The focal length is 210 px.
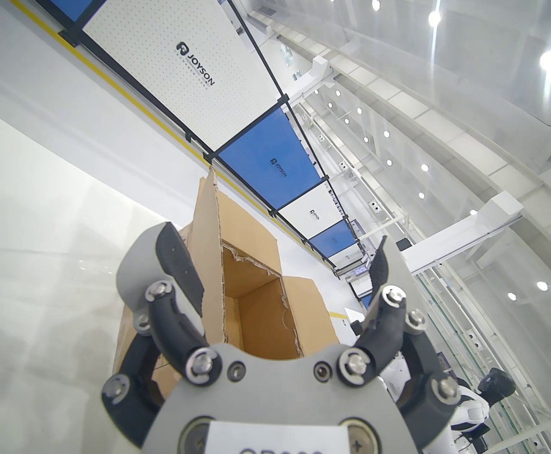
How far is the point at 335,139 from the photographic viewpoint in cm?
974.8

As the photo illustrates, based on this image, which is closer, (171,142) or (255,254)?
(255,254)

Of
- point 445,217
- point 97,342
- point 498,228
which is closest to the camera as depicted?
point 97,342

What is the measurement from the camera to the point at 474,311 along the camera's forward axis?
7428mm

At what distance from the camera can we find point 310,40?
916.9 centimetres

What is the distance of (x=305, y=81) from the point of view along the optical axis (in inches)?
360.35

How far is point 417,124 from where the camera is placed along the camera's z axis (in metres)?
6.95

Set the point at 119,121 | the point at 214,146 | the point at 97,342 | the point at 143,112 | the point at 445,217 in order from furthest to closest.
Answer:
the point at 445,217
the point at 214,146
the point at 143,112
the point at 119,121
the point at 97,342

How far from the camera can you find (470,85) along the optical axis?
219.44 inches

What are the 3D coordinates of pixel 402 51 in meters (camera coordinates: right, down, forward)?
(4.352, -6.323, 6.907)

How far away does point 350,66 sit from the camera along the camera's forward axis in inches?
351.79

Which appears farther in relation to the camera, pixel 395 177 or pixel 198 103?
pixel 395 177

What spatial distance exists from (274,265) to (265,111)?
209.4cm

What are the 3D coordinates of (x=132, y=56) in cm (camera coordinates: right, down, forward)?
(-116.6, -134.1, 150.0)

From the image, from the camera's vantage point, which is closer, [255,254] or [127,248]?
[127,248]

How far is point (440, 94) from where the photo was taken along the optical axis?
6.51 m

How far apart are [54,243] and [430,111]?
9498 millimetres

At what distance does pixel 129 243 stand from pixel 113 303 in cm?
12.7

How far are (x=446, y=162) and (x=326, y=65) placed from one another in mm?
6534

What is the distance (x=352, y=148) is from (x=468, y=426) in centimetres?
1023.6

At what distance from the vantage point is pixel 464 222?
5.77m

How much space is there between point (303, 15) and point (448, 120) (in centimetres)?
816.2

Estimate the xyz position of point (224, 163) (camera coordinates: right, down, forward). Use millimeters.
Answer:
(-678, -775, 2468)
